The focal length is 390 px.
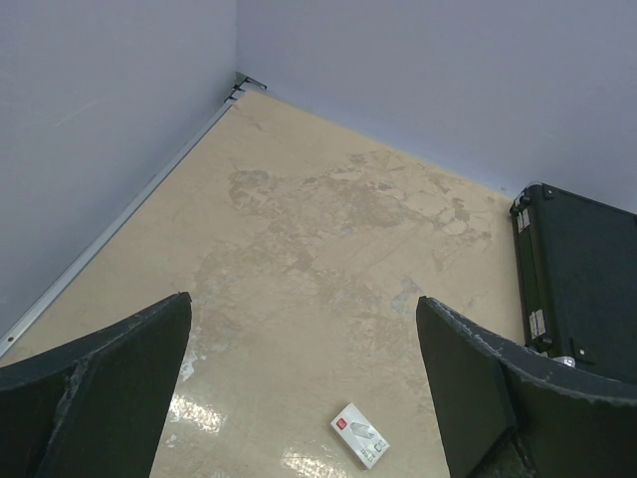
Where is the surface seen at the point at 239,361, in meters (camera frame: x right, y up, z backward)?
(-0.088, -0.123, -0.397)

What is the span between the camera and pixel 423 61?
0.560 m

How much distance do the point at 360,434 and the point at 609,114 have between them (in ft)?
1.736

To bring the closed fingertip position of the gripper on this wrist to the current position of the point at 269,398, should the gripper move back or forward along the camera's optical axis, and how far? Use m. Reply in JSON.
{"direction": "forward", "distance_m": 0.235}

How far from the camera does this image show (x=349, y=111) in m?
0.656

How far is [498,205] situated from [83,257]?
587 mm

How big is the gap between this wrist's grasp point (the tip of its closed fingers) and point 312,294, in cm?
31.4

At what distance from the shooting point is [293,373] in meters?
0.402

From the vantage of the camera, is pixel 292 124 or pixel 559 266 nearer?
pixel 559 266

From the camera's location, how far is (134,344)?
0.335 ft

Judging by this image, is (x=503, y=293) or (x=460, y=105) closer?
(x=503, y=293)

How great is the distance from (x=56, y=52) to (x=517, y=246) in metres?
0.594

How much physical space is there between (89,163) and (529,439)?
478 millimetres

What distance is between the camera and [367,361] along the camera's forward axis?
42.7 centimetres

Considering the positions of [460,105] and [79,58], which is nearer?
[79,58]

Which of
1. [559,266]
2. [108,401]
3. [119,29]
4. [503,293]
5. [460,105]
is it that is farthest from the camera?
[460,105]

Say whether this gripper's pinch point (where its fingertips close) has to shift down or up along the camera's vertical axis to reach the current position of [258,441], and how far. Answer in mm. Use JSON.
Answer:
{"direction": "down", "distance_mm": 162}

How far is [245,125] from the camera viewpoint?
0.604 metres

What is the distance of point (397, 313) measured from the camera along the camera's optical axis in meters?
0.470

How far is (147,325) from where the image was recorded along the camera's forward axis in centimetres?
11.1

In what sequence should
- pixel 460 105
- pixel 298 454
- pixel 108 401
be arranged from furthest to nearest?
pixel 460 105 > pixel 298 454 > pixel 108 401

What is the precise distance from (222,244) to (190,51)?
27.6 cm

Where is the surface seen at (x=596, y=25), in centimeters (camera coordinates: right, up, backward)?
(32.8, 26.1, -46.3)

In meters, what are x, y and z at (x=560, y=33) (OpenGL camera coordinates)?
(0.295, 0.261, -0.480)

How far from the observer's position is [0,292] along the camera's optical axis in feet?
1.226

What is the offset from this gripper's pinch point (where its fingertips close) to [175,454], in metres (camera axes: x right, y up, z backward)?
(-0.124, -0.164, -0.192)

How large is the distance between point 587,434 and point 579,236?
566 millimetres
